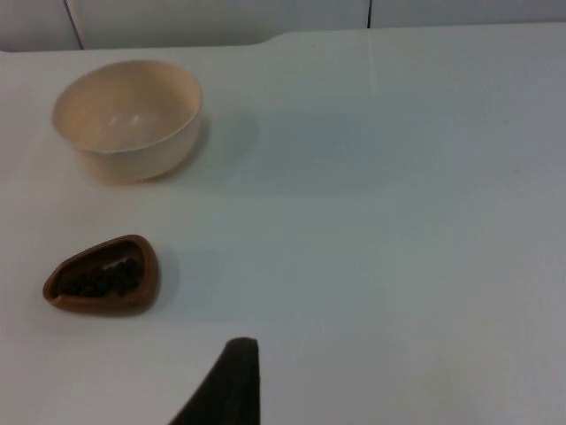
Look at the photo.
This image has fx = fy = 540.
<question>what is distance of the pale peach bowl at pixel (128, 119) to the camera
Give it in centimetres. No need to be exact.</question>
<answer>Estimated at 60 cm.</answer>
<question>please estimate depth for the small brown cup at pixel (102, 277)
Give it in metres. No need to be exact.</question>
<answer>Its depth is about 0.47 m.</answer>
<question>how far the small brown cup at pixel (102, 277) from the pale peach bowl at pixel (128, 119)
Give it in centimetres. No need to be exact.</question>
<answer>Approximately 21 cm.</answer>
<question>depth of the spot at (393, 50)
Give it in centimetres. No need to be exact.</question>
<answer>70 cm.</answer>
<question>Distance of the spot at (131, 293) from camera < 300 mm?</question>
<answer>no</answer>
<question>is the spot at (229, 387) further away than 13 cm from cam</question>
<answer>no</answer>
